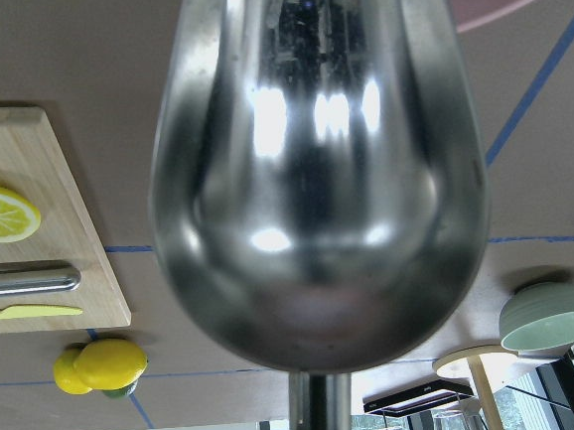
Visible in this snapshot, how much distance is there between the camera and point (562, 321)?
618 mm

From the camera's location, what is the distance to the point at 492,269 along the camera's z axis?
1.837 ft

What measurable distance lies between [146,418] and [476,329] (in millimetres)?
727

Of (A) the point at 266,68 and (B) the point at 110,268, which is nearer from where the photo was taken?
(A) the point at 266,68

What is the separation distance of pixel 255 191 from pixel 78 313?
486 millimetres

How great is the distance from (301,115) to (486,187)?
0.05 metres

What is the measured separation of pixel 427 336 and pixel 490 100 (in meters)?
0.27

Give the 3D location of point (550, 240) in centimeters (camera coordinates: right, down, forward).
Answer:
(29.3, 2.9, 51.6)

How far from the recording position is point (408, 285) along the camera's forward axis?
10.2 cm

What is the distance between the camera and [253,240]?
0.10 m

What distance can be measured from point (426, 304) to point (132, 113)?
0.26 m

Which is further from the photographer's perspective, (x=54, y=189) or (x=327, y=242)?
(x=54, y=189)

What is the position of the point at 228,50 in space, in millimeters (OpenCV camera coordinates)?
(-13, -36, 99)

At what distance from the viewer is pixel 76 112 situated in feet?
1.00

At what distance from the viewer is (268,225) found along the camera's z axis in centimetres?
9.6

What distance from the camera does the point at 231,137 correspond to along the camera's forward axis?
9.7 cm

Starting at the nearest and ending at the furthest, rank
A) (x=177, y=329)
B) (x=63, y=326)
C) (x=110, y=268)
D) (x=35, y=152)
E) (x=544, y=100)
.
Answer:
(x=35, y=152) < (x=544, y=100) < (x=110, y=268) < (x=63, y=326) < (x=177, y=329)

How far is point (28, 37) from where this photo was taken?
0.850ft

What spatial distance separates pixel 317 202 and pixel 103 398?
35.68 inches

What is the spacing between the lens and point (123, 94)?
0.30 m

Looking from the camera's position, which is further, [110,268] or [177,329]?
[177,329]

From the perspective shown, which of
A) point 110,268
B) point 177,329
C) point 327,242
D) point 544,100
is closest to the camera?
point 327,242

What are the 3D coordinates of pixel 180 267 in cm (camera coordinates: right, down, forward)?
(-2.5, 1.3, 10.9)
